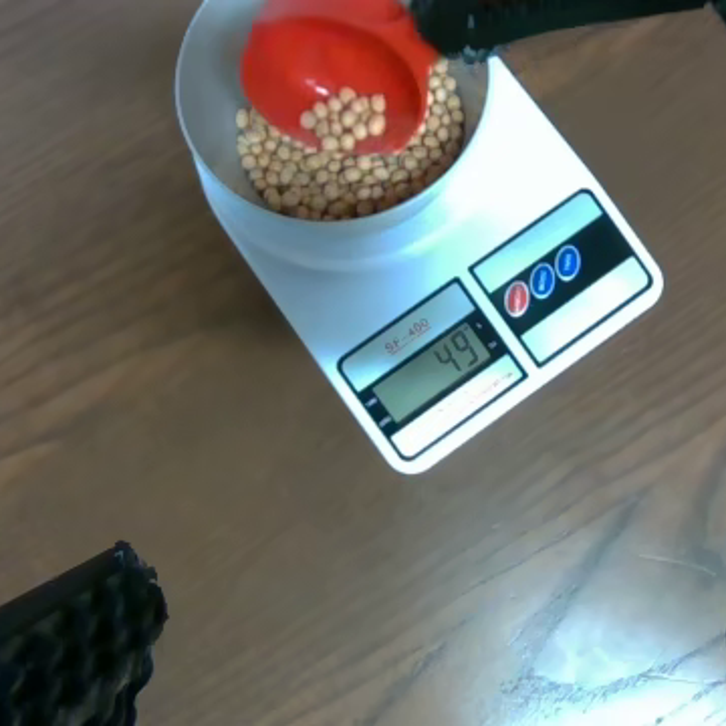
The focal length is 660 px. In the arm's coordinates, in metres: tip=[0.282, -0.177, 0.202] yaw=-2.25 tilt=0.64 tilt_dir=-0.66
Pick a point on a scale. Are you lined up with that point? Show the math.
Scale: at (577, 273)
Spot straight below the gripper: (454, 519)
Gap right in the picture ~ 0.056 m
Gap up in the picture ~ 0.111 m
Picture right, in the arm's axes = (cos(yaw), sin(yaw)) = (cos(-2.25), sin(-2.25)) = (-0.628, -0.778)
Picture up, in the arm's axes = (-sin(yaw), cos(yaw)) = (0.778, -0.628)
Move = gap right * picture right + gap up * picture up = 0.056 * (-0.628, -0.778) + 0.111 * (0.778, -0.628) = (0.051, -0.113) m
Target = tip + move = (0.282, -0.177) + (0.051, -0.113) = (0.333, -0.290) m
Length of the move = sqrt(0.051**2 + (-0.113)**2) = 0.124 m
Lined up (within 0.02 m)? 0.124 >= 0.02, so no
